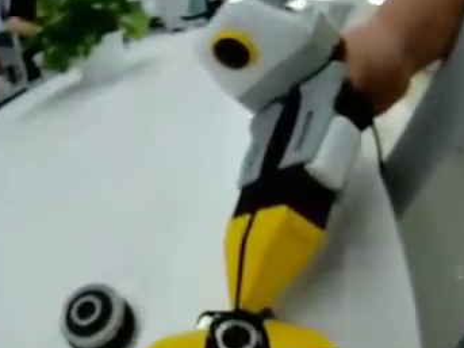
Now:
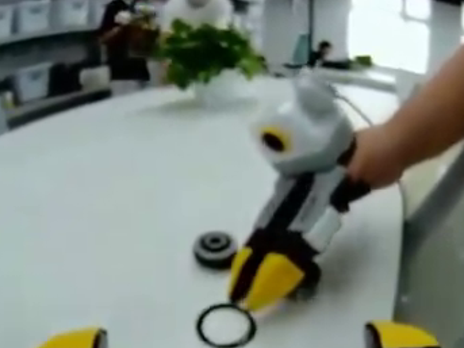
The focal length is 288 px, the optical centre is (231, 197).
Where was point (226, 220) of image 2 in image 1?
[113, 243]
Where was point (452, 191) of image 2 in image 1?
[446, 112]
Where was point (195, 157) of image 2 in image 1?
[75, 151]
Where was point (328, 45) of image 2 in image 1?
out of view
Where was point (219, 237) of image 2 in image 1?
[94, 296]
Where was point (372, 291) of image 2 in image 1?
[379, 314]
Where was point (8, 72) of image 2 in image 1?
out of view
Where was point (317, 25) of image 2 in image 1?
out of view
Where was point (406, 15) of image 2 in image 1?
out of view
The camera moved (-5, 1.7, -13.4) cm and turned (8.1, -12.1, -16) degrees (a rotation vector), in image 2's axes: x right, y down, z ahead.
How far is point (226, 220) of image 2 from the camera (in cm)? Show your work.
Match in image 1: (113, 243)
Lens distortion: too large to triangulate
Depth ≈ 34.6 cm
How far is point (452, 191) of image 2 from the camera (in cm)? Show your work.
Match in image 1: (446, 112)
Lens distortion: too large to triangulate
Depth ≈ 27.6 cm
